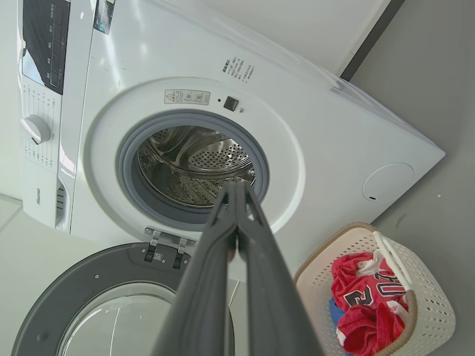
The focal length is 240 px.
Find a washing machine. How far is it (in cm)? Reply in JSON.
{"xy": [174, 108], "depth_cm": 45.6}
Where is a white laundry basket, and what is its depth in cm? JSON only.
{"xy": [429, 329], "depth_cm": 35.7}
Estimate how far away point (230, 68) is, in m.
0.395
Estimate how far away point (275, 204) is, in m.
0.593
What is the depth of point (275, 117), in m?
0.461
